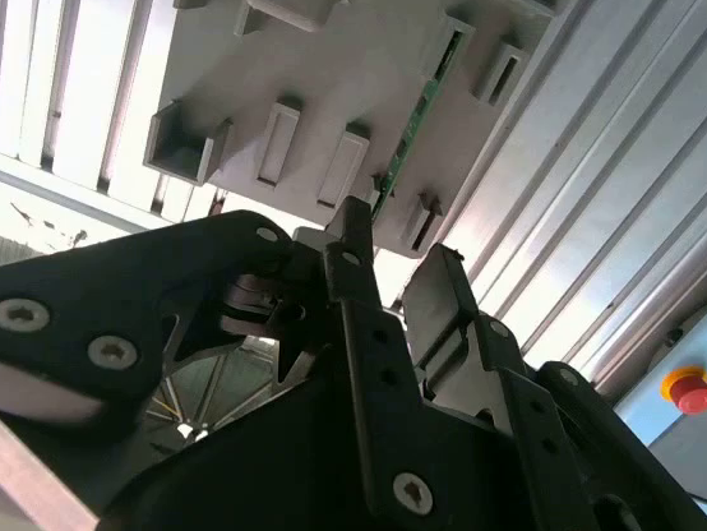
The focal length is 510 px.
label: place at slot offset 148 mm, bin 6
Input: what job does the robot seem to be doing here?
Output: handling a thin green board in a slotted grey fixture
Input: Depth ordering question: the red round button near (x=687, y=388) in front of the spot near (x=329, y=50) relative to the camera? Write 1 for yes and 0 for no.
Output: 0
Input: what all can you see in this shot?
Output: there's a black gripper, a grey fixture with slots, a thin green strip, a ridged metal surface, and a red button on a yellow base.
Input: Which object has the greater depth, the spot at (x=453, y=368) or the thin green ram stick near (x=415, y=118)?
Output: the thin green ram stick near (x=415, y=118)
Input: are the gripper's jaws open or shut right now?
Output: the jaws look open, with a gap between the two fingers.
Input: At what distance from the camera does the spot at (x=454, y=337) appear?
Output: roughly 0.125 meters
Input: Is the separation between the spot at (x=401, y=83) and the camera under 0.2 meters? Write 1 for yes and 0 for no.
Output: 0
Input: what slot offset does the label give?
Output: 148 mm
